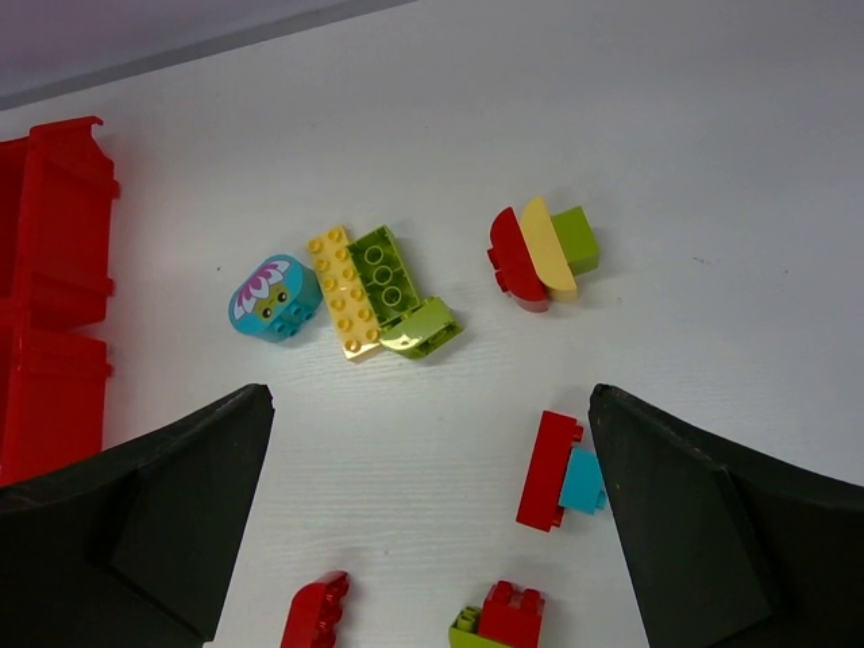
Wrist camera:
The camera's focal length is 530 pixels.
How far are the tips of the gripper jaws from the green lego at (571,226)?
=> Approx. 20.1 centimeters.
What depth would a depth sensor at the camera report for the yellow lego at (358,331)?
=> Approx. 36.0 centimeters.
Am I, at my fingertips, closer than 27 centimeters to the red lego at (559,432)?
=> Yes.
Is the yellow lego at (358,331) on the gripper's right or left side?
=> Left.
